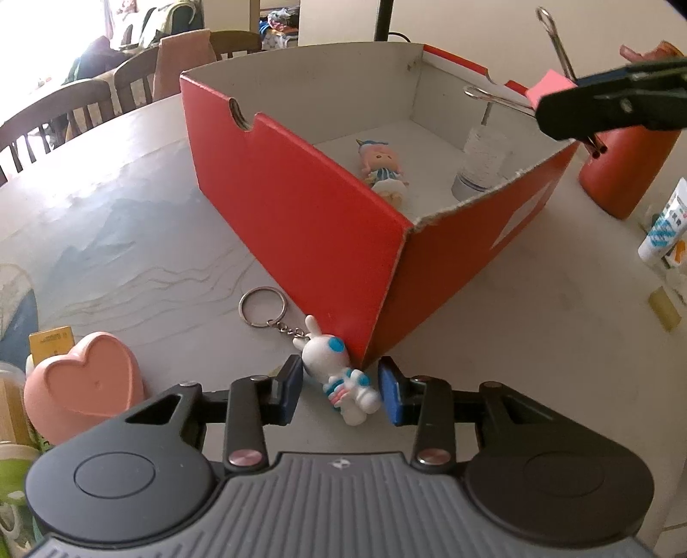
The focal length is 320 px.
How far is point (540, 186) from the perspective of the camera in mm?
163

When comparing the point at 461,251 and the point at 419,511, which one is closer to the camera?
the point at 419,511

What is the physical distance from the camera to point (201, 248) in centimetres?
21.4

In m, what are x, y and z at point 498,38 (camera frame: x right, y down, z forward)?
(0.316, -0.495, 0.442)

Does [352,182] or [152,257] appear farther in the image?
[152,257]

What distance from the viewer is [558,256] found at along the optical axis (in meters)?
0.25

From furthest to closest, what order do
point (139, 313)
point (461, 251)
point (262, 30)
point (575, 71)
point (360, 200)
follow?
point (262, 30)
point (575, 71)
point (139, 313)
point (461, 251)
point (360, 200)

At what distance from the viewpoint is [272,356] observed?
0.569 feet

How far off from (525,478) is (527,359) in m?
0.16

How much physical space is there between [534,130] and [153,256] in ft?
1.16

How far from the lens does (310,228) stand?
129mm

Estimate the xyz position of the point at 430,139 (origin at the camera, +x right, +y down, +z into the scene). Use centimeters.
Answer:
(10.5, -17.0, 33.8)

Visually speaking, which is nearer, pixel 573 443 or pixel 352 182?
pixel 573 443

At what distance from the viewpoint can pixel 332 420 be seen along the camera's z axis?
0.15m

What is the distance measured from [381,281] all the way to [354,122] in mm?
272

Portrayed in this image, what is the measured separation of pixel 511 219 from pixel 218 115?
0.571ft

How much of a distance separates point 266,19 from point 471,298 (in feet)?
12.51

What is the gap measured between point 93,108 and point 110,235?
2.337 feet

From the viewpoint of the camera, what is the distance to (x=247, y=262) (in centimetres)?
21.0

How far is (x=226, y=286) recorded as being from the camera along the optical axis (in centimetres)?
19.7

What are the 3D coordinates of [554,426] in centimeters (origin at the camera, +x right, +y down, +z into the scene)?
(5.3, 3.5, 6.2)

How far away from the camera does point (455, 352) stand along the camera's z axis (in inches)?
7.26

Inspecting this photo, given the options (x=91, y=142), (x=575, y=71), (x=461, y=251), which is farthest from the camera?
(x=575, y=71)
